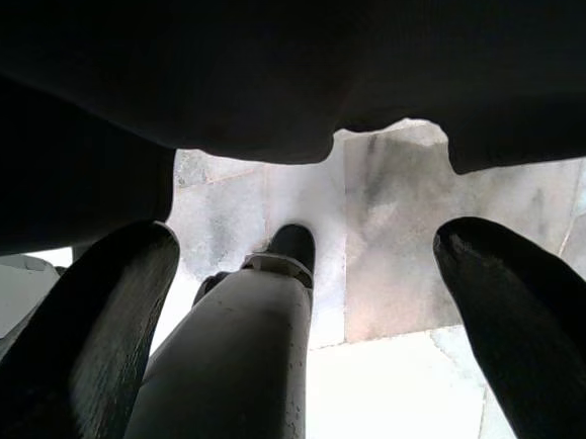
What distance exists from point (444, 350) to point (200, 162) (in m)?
0.47

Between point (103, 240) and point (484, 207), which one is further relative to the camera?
point (484, 207)

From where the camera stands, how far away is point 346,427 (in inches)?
25.97

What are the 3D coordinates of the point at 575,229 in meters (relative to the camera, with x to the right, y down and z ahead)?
(0.407, 0.014, 0.590)

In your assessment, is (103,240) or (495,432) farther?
(495,432)

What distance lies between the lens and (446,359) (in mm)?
624

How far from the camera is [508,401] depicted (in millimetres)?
76

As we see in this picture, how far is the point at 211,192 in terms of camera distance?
2.046 ft

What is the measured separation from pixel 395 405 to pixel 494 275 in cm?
64.1

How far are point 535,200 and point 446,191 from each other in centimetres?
12.7

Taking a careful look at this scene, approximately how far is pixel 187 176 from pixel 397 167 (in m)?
0.32

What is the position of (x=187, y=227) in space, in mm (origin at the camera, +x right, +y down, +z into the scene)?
(-166, 12, 636)

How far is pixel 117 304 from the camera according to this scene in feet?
0.23

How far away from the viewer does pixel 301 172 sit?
60.7 cm

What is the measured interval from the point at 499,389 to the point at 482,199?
0.56 m

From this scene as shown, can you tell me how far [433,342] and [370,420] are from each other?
16.3 centimetres

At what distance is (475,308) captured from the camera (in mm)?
87

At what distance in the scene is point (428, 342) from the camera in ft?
2.04

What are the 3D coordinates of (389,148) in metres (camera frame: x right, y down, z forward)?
(0.139, -0.103, 0.590)

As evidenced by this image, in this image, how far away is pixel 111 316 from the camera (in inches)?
2.64

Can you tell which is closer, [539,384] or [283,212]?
[539,384]
